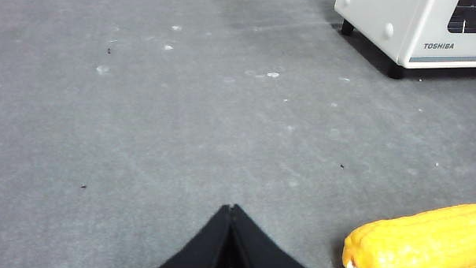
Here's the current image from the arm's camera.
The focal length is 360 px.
The oven at <401, 10> — left of the gripper or not? Reply YES or NO.
NO
If we only count the gripper's forward direction, how far is the oven at <401, 10> from the fingertips (millimetres)?
Still 347 millimeters.
